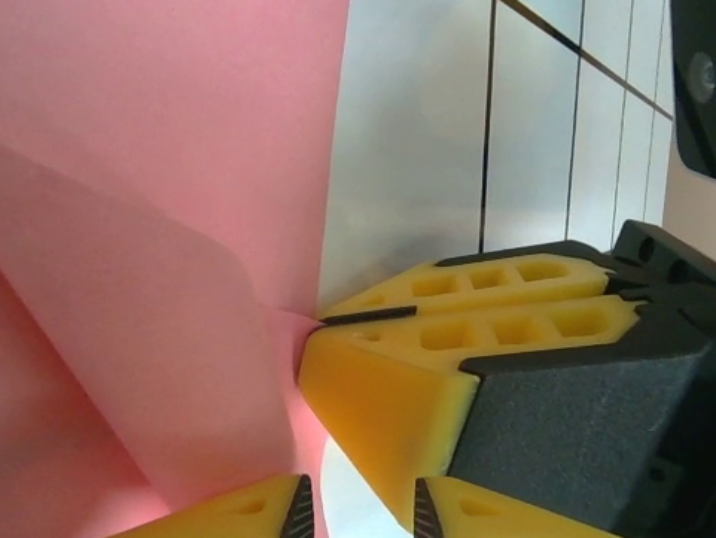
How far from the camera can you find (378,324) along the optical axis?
0.12 metres

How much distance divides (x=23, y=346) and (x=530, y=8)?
20.4cm

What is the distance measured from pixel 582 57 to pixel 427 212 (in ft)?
0.53

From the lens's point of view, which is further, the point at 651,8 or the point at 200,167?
the point at 651,8

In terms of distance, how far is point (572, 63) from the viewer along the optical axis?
0.27 meters

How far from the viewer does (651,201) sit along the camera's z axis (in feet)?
1.51

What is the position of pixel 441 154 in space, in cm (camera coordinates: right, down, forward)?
(2.4, -3.3, 17.2)

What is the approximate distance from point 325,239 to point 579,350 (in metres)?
0.06

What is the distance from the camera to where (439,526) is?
0.235ft

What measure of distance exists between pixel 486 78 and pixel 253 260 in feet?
0.38

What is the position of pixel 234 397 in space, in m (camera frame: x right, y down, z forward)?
(-0.024, 0.025, 0.113)

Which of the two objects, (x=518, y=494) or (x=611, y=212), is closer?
(x=518, y=494)

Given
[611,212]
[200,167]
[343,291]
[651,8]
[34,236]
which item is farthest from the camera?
[651,8]

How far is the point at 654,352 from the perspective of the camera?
0.09 metres

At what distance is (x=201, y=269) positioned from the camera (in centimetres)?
10.3

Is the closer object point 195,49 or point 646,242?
point 195,49

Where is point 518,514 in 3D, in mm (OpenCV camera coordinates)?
(21, 32, 74)

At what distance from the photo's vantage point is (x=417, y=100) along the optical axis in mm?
158

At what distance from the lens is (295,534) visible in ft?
0.25

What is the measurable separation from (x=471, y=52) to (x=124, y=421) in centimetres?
14.5

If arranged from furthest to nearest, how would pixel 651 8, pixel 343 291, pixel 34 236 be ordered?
pixel 651 8, pixel 343 291, pixel 34 236

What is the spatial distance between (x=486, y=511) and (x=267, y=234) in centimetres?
6.5

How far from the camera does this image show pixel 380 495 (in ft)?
0.36
